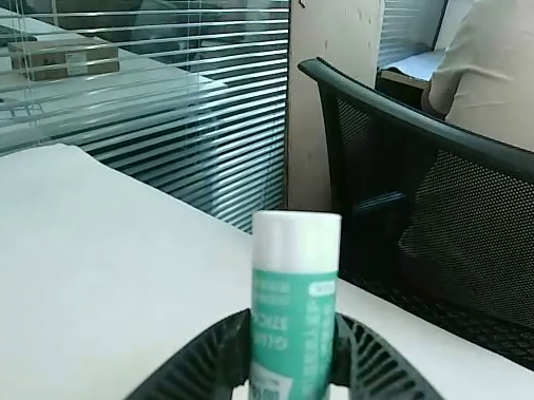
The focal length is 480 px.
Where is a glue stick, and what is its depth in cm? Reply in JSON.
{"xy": [293, 274], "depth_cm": 11.9}
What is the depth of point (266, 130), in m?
1.091
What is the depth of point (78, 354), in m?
0.411
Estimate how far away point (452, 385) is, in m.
0.419
